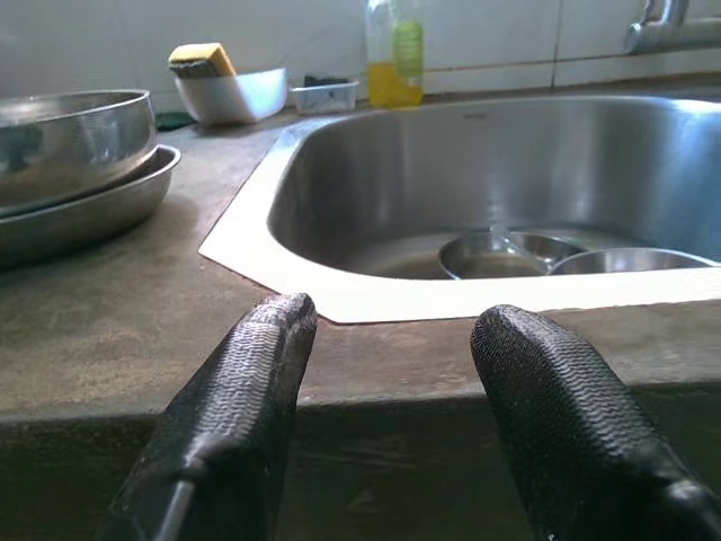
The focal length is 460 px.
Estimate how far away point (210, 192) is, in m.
0.321
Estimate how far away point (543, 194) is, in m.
0.616
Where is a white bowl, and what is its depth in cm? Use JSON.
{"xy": [246, 98], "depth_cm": 52.4}
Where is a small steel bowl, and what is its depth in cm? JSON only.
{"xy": [620, 259], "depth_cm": 43.2}
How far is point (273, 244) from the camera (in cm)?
23.0
